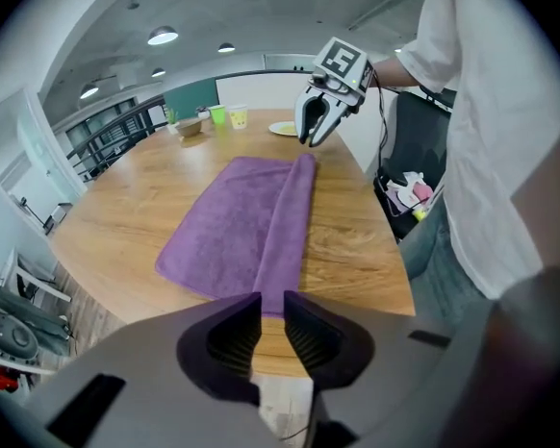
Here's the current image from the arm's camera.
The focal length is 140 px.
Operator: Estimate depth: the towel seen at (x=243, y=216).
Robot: I'd say 21.4 cm.
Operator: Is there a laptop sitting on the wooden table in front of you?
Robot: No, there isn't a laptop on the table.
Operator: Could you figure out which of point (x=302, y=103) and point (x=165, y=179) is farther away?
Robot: My answer is point (x=165, y=179).
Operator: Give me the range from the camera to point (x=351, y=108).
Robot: 20.9 cm from the camera.
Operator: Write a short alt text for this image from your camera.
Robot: A purple cloth lies on a wooden table as a person in a white shirt holds a gripper over its far end.
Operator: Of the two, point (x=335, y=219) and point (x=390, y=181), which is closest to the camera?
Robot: Point (x=335, y=219) sits closer.
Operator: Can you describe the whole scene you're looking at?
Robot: A purple cloth lies on a wooden table, with a few cups, a bowl and a plate toward the far end. On the right, a person in a white shirt and jeans holds a gripper with a black-and-white marker on it. The room behind has round ceiling lights, and dark gripper fingers are visible at the bottom of the view.
